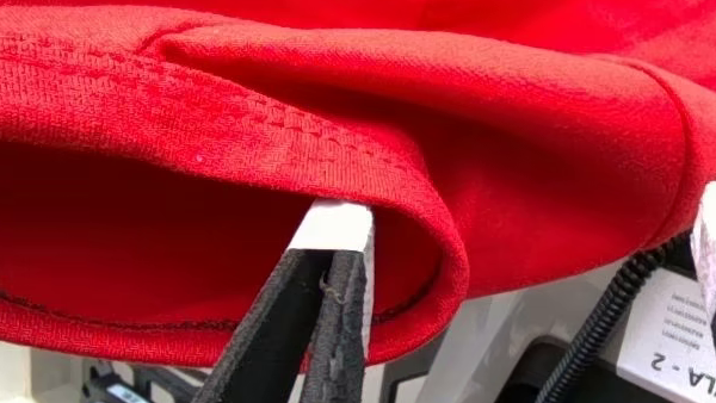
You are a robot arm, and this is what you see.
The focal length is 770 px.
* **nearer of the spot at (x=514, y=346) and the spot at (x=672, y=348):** The spot at (x=672, y=348)
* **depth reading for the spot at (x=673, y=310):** 51.8cm
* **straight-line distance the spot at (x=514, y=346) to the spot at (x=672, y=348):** 13.9cm
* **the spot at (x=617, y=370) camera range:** 55.8cm
